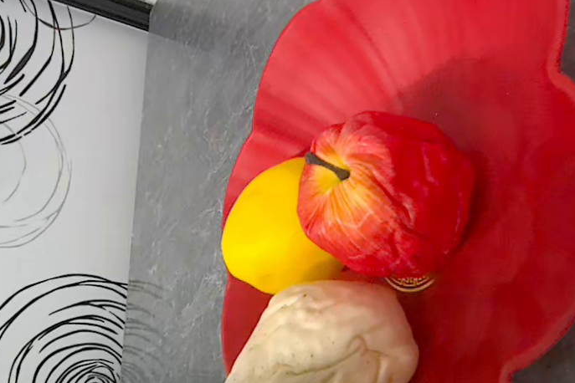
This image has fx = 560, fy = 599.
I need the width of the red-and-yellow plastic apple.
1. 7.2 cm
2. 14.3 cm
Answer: 1
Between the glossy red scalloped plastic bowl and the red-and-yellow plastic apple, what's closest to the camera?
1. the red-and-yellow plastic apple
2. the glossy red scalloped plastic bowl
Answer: 1
